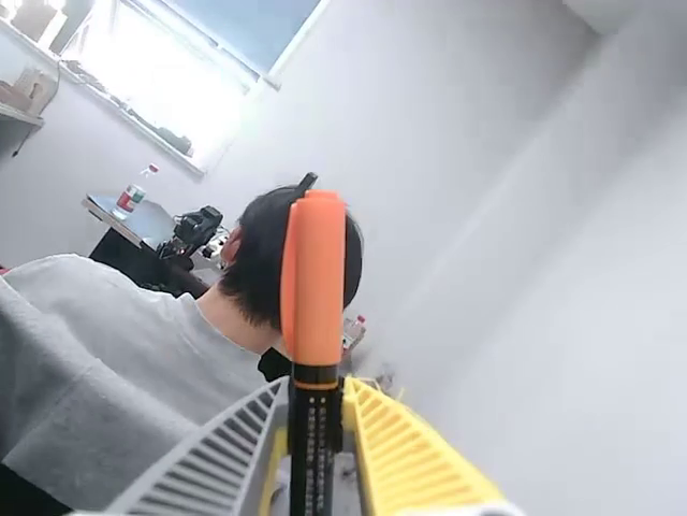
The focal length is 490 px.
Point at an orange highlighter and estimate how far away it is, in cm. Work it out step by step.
Pixel: (316, 233)
Edges: (290, 352), (341, 353)
Size in the image = √((341 - 290)² + (353 - 352)²) = 51 px
Physical size ≈ 1.2 cm
Distance = focal length × physical size / size in the image = 490 × 1.2 / 51 = 11.5 cm
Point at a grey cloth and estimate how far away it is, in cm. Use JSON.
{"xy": [115, 368], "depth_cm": 57.1}
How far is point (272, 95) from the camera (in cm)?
196.1
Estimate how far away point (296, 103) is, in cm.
196.9
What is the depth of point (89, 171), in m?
1.920
